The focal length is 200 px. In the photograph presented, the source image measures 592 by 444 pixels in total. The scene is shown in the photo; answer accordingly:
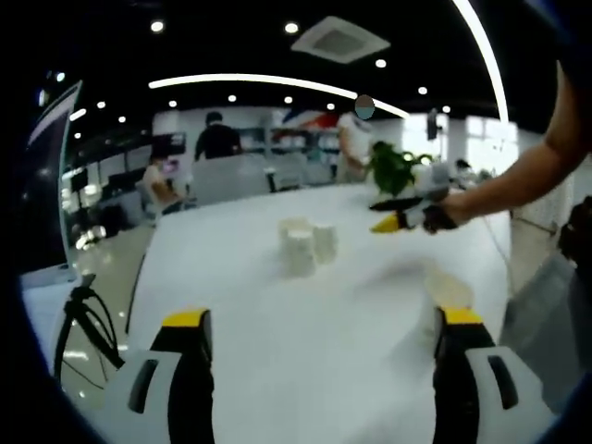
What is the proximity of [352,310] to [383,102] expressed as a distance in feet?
20.11

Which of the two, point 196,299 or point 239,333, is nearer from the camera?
point 239,333

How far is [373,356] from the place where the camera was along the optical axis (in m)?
0.21

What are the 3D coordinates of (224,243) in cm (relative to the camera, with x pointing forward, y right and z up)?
(53.4, -26.8, -4.8)

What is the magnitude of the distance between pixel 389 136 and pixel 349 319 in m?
6.80

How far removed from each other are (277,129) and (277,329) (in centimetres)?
561.6

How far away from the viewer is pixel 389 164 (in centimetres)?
80.0

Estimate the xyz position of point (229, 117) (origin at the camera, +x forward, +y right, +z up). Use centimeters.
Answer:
(419.3, -222.4, 284.3)

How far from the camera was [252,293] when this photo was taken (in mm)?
337

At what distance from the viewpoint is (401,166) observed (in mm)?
757

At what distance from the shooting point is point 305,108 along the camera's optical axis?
17.129 ft

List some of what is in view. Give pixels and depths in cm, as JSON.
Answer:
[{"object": "white table", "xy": [277, 342], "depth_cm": 23.8}, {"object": "potted plant", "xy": [393, 166], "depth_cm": 78.4}]

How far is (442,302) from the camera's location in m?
0.18

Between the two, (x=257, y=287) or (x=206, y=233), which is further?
(x=206, y=233)

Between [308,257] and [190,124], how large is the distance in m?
5.22

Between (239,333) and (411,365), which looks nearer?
(411,365)

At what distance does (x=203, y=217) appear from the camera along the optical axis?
2.534 feet

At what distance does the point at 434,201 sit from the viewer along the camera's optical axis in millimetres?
331
